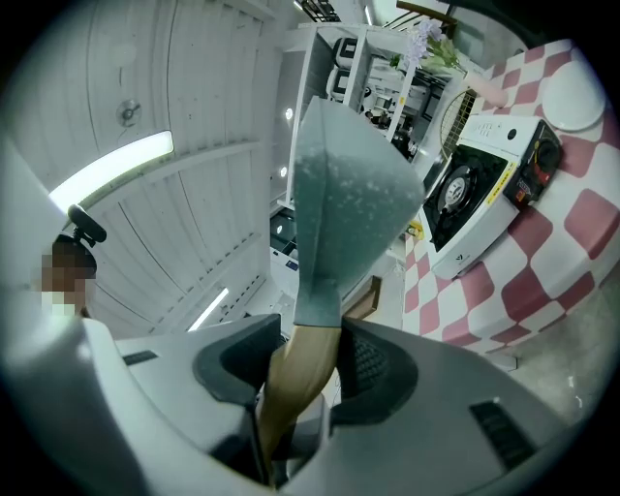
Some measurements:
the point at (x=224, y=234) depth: 8 ft.
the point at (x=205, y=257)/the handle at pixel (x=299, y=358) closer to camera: The handle at pixel (x=299, y=358).
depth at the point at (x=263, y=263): 14 ft.
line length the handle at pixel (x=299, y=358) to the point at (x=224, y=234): 9 ft.
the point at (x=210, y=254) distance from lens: 7 ft.
